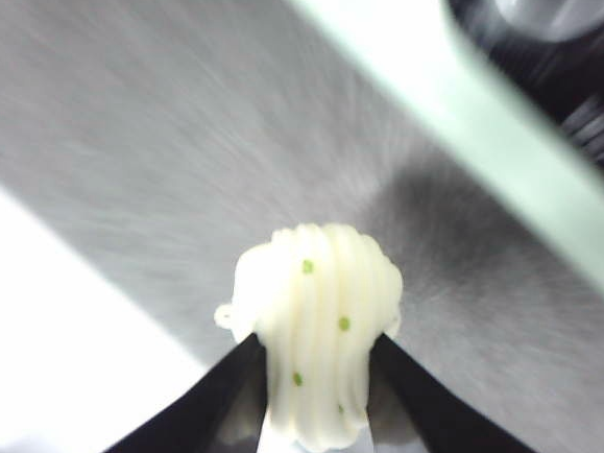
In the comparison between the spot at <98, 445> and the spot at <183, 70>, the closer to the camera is the spot at <183, 70>.
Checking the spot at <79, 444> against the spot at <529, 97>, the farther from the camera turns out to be the spot at <79, 444>.
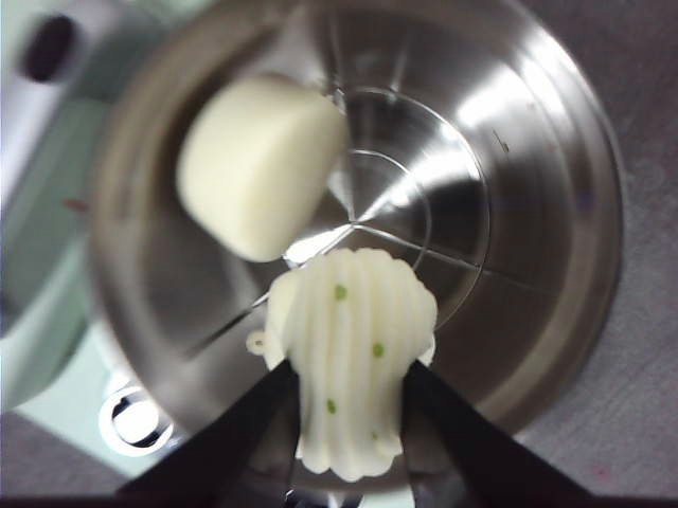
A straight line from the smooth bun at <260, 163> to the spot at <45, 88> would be 0.07 metres long.
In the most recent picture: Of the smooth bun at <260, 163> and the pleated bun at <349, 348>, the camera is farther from the smooth bun.
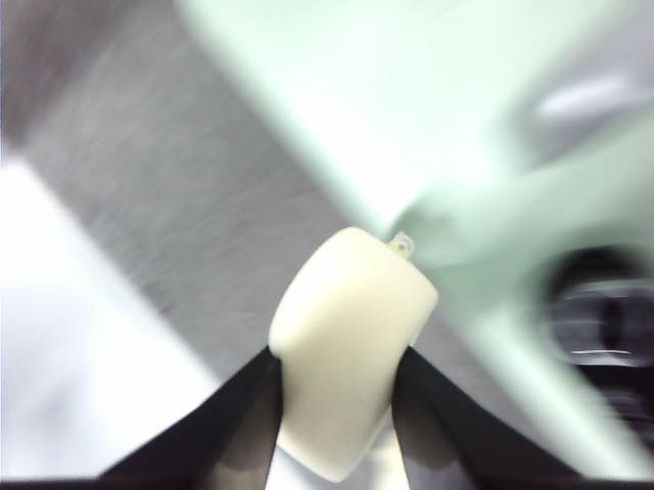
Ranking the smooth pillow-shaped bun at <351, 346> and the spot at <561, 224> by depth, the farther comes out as the spot at <561, 224>.
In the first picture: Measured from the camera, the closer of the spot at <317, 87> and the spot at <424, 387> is the spot at <424, 387>.
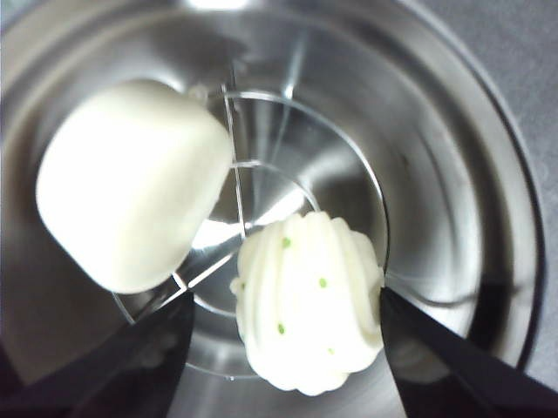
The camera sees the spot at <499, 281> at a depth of 0.15 metres.
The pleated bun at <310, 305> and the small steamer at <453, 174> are 0.09 metres apart.
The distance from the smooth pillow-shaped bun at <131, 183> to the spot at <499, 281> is 0.14 metres.
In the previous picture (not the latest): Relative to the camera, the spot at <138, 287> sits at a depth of 0.29 metres.
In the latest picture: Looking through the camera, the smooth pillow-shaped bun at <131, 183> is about 0.10 metres away.
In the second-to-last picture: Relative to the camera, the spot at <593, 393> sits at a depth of 0.19 metres.
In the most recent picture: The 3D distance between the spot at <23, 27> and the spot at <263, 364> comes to 0.12 metres.
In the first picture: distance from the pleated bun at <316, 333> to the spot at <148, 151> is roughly 0.14 metres
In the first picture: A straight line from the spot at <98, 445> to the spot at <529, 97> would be 0.25 metres long.
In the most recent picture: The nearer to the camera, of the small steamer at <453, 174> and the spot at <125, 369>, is the spot at <125, 369>.
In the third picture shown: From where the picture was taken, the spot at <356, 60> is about 0.18 metres away.
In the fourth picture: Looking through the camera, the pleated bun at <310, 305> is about 0.12 metres away.
